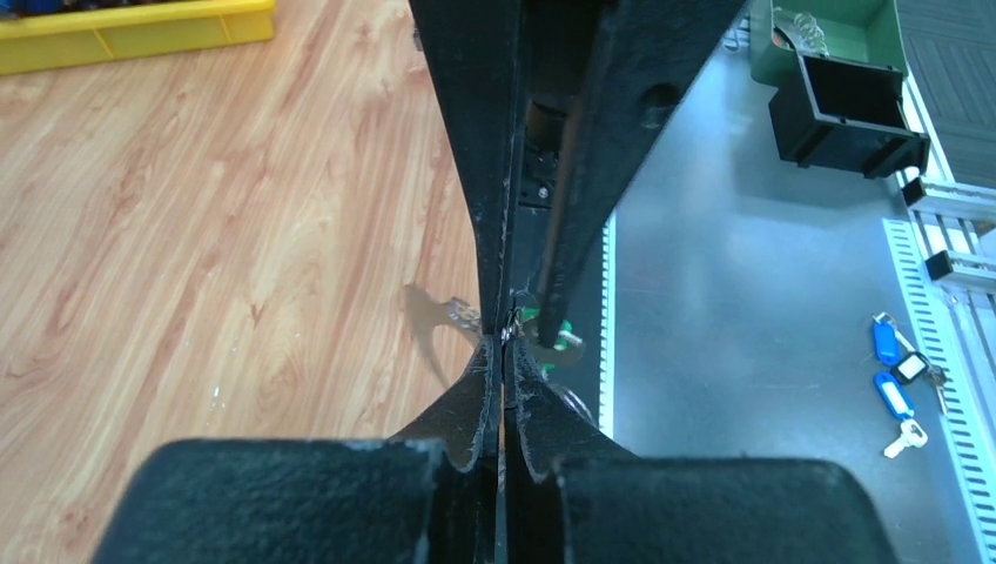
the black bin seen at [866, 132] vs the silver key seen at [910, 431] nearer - The silver key.
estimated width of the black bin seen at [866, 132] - 17 centimetres.
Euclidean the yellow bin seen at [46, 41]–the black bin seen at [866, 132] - 90 centimetres.
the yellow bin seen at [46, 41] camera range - 52 centimetres.
